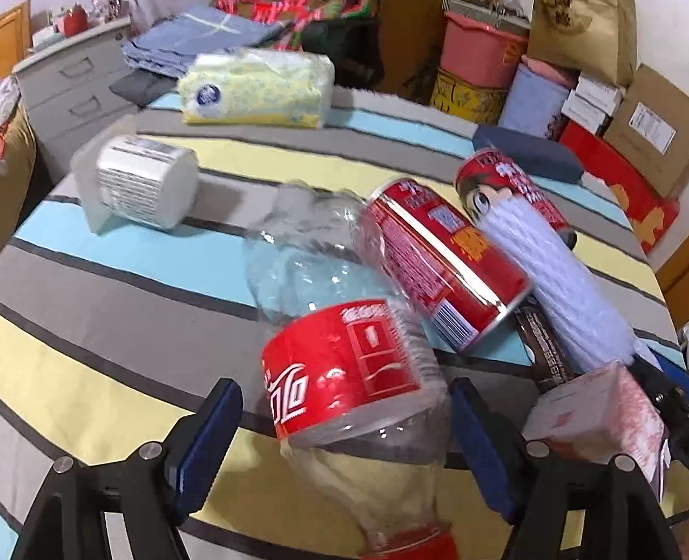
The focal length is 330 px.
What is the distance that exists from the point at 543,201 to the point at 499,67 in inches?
33.99

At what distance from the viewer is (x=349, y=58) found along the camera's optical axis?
2.277ft

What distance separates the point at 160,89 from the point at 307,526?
65.5 centimetres

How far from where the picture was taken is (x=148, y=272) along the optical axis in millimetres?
160

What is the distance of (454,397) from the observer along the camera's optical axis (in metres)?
0.099

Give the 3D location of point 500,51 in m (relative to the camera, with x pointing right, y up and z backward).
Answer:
(0.430, 0.642, -0.685)

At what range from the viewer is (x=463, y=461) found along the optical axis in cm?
12.3

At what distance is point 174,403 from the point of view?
122mm

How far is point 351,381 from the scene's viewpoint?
0.281ft

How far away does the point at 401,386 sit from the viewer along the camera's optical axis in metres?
0.087

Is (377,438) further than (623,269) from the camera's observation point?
No

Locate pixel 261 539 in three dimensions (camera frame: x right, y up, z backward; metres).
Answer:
(-0.032, -0.098, -0.094)

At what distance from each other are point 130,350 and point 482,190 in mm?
218

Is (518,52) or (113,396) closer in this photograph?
(113,396)

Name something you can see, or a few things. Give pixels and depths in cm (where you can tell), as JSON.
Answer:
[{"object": "tissue pack", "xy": [253, 87], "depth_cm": 23.7}, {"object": "tipped white tub", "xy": [146, 179], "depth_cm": 14.6}, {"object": "small carton", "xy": [599, 418], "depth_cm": 8.2}, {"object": "crushed clear plastic bottle", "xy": [345, 379]}]

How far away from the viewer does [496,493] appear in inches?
2.55

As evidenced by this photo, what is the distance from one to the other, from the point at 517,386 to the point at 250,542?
144mm

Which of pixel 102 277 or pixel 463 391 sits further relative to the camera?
pixel 102 277
